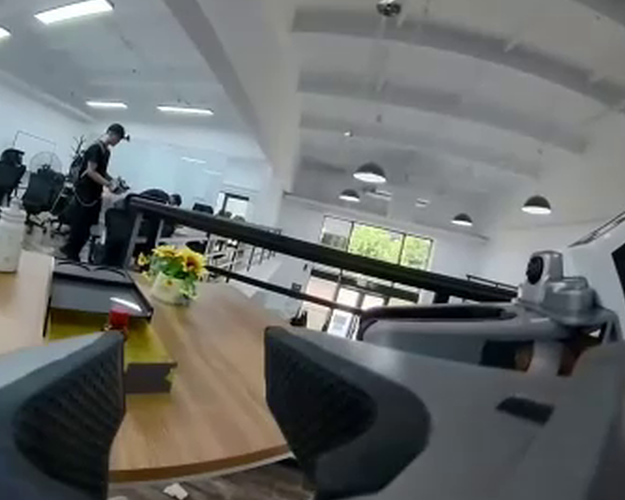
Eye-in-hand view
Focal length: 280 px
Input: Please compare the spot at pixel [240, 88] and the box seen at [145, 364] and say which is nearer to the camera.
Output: box seen at [145, 364]
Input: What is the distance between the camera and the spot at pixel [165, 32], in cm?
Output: 290
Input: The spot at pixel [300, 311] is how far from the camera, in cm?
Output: 792
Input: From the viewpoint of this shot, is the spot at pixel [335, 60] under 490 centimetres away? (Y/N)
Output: Y
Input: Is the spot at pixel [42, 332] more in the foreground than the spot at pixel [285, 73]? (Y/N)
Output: Y
